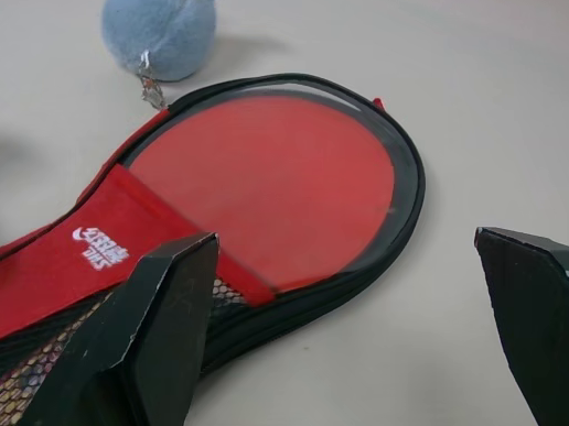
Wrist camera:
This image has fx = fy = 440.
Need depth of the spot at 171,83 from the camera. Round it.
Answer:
31 cm.
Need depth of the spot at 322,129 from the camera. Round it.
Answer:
27 cm.
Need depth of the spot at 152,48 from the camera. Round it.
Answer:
29 cm.
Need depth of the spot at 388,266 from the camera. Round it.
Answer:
21 cm.
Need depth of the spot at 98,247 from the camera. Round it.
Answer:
20 cm.
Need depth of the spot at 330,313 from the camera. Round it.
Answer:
20 cm.
